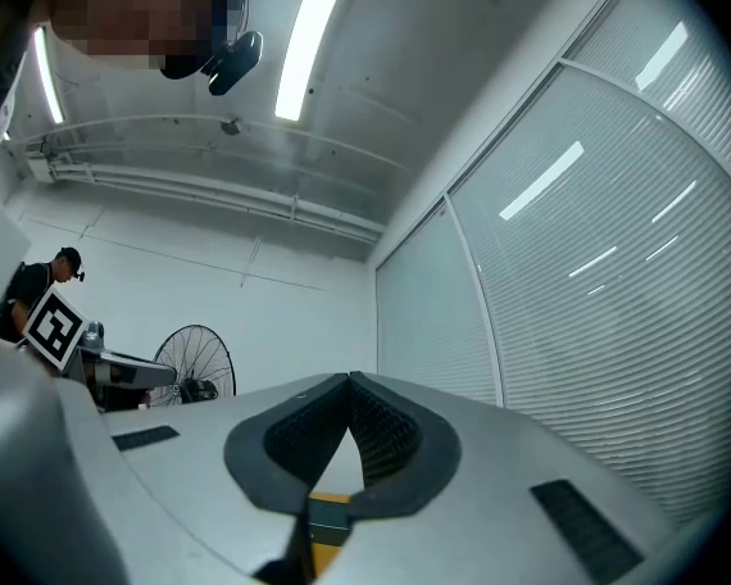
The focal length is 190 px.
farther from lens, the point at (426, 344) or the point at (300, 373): The point at (300, 373).
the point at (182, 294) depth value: 4.8ft.
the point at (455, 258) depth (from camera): 3.6ft.
